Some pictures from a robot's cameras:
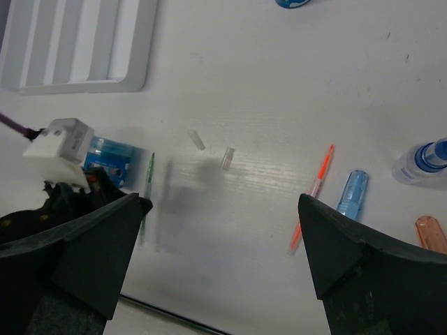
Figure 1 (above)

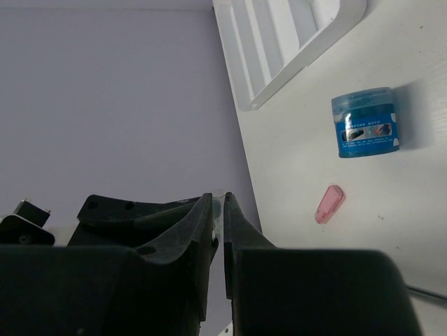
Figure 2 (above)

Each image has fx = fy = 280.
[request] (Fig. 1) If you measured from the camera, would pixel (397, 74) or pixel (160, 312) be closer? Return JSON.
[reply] {"value": "pixel (397, 74)"}
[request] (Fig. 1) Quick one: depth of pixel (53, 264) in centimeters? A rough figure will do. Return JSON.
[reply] {"value_cm": 8}
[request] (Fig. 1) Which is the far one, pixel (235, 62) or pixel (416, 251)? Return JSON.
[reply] {"value": "pixel (235, 62)"}
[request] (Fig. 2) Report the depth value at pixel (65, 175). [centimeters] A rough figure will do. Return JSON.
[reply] {"value_cm": 63}
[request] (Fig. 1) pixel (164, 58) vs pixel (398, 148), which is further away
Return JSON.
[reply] {"value": "pixel (164, 58)"}
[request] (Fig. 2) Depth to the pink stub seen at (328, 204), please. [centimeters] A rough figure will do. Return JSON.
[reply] {"value_cm": 43}
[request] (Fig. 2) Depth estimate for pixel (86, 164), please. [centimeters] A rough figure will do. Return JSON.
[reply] {"value_cm": 65}
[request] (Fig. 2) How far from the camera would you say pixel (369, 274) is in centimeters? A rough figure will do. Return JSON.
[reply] {"value_cm": 3}
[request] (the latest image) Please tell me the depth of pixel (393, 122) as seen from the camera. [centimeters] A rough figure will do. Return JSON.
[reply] {"value_cm": 29}
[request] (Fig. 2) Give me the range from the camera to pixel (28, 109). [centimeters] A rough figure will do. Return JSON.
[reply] {"value_cm": 63}
